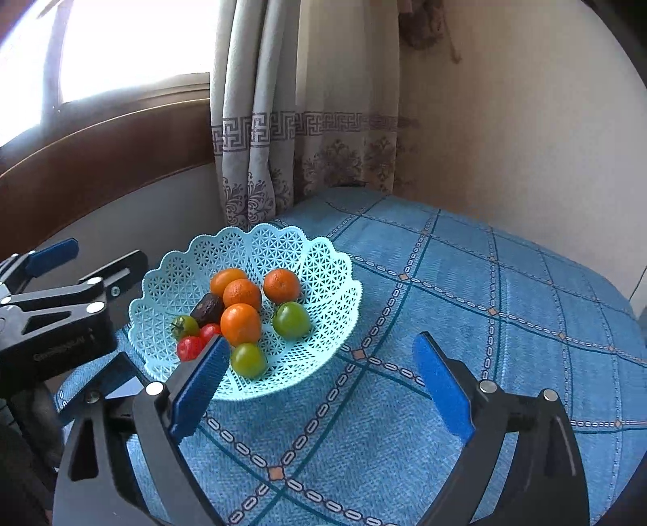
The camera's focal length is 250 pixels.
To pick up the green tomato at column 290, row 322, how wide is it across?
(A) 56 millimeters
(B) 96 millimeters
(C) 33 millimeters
(C) 33 millimeters
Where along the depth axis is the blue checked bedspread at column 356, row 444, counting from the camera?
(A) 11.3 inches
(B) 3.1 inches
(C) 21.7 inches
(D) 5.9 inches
(D) 5.9 inches
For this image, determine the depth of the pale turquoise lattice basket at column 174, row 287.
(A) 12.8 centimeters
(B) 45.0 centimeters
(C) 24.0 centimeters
(C) 24.0 centimeters
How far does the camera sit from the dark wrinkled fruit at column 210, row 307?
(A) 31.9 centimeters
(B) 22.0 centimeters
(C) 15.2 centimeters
(B) 22.0 centimeters
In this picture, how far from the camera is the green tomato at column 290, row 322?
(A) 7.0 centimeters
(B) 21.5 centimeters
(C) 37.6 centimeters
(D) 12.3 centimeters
(B) 21.5 centimeters
